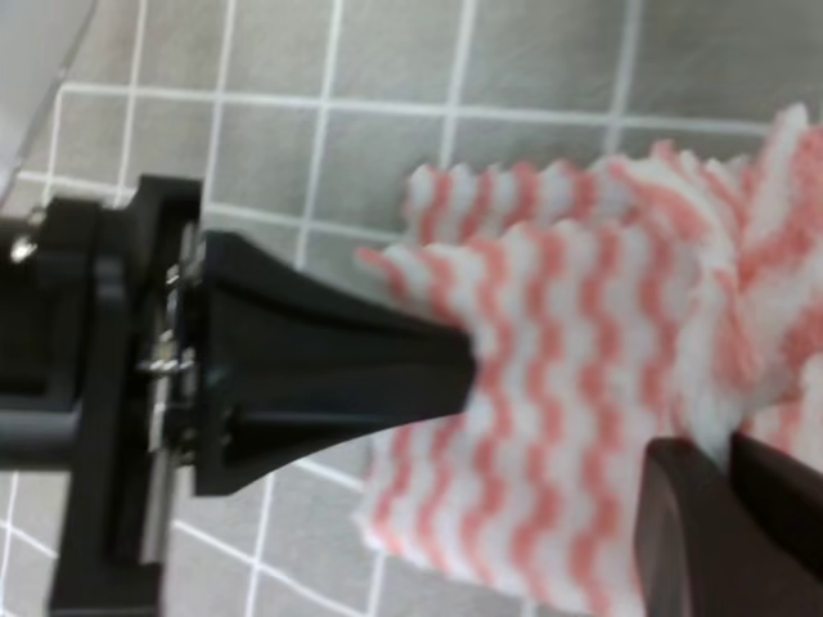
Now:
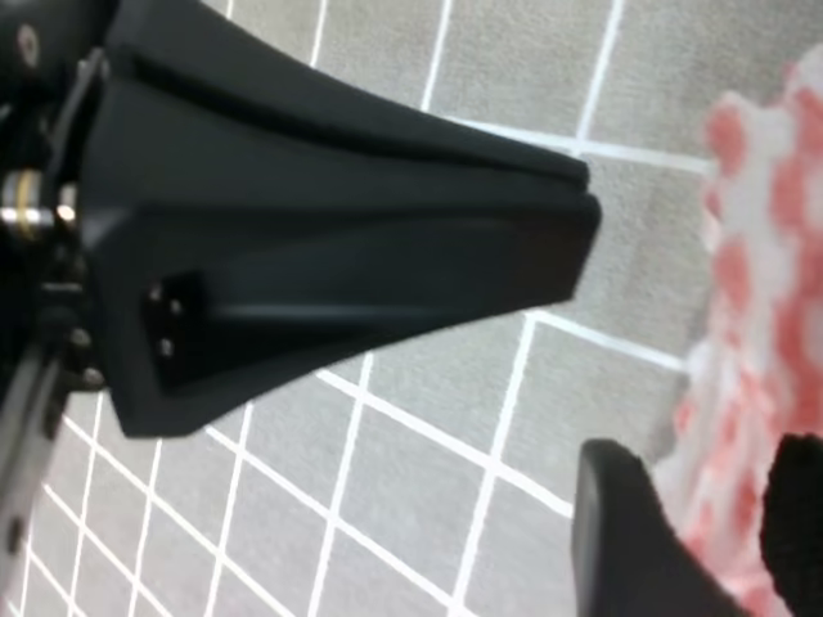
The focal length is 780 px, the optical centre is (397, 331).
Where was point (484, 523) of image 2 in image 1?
[268, 499]
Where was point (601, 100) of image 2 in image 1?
[320, 194]
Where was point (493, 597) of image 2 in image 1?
[277, 552]
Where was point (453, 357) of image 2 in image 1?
hidden
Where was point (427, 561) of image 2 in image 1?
[231, 537]
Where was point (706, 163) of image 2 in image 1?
[381, 234]
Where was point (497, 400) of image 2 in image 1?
hidden
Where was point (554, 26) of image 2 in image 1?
[288, 145]
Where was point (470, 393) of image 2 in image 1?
hidden
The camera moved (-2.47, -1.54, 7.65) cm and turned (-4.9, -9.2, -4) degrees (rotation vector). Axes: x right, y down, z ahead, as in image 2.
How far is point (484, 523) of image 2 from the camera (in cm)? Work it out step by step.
In image 1: (268, 499)
Lens distortion: small
Corrected for the turn = (268, 499) rotated by (4.9, 9.2, 4) degrees = (387, 424)
Parallax in y = 424 - 523 = -99 px
Pixels from centre = 424 - 331 = 93 px
Depth = (focal length * move down - pixels from centre * move ahead) / parallax = (780 * (-1.54) - 93 * 7.65) / (-99) = (-1201.2 - 711.45) / (-99) = -1912.65 / (-99) = 19.3 cm
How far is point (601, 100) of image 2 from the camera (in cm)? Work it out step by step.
In image 1: (320, 194)
Lens distortion: small
Corrected for the turn = (320, 194) rotated by (4.9, 9.2, 4) degrees = (458, 124)
Parallax in x = 458 - 601 = -143 px
Pixels from centre = 458 - 397 = 61 px
Depth = (focal length * move right - pixels from centre * move ahead) / parallax = (780 * (-2.47) - 61 * 7.65) / (-143) = (-1926.6 - 466.65) / (-143) = -2393.25 / (-143) = 16.7 cm
